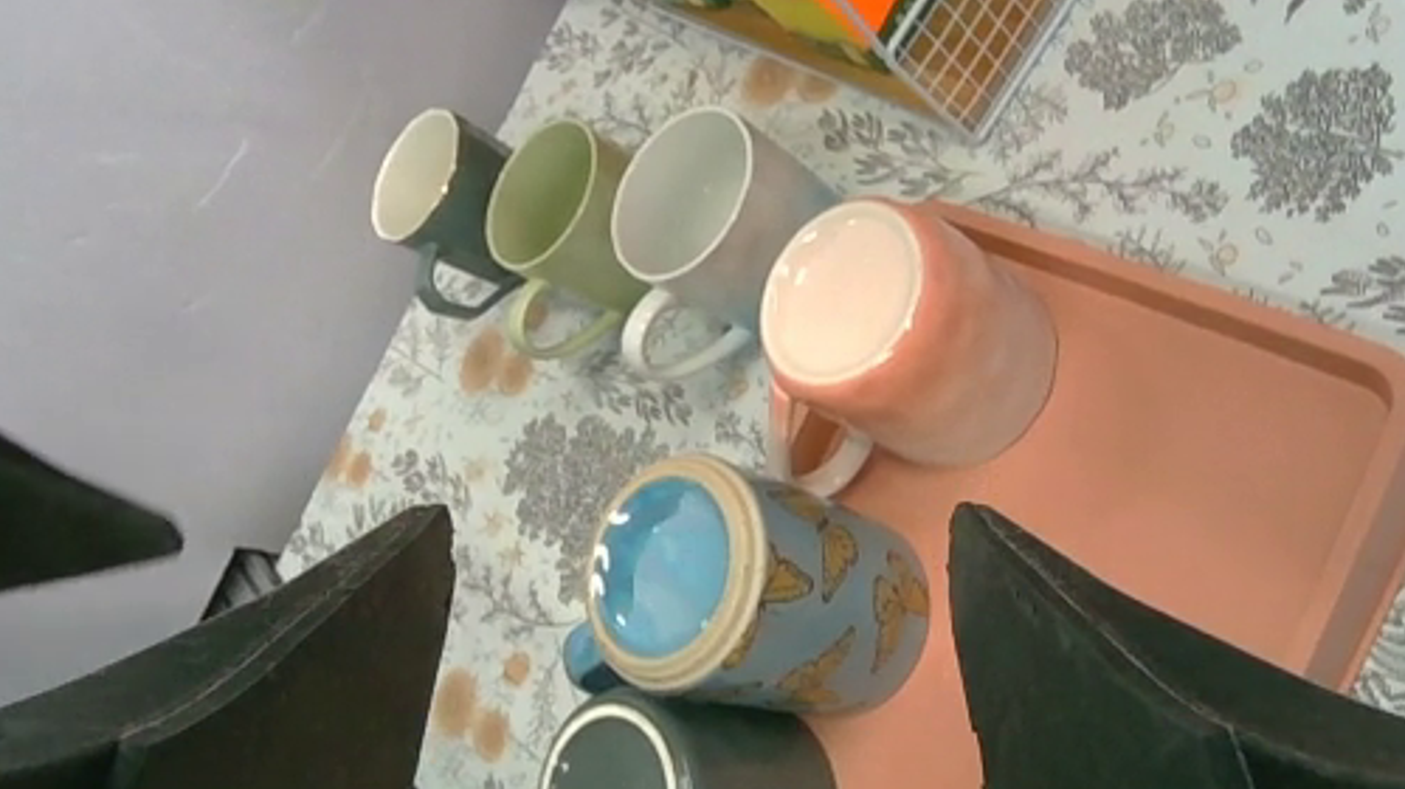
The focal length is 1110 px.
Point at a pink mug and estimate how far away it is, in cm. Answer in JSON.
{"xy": [905, 333], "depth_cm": 37.9}
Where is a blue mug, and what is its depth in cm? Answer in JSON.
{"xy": [741, 587], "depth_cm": 36.2}
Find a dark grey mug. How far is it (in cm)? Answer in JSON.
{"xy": [435, 184], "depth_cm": 62.1}
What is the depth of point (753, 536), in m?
0.368
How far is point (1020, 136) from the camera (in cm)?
50.2
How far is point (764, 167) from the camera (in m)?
0.484
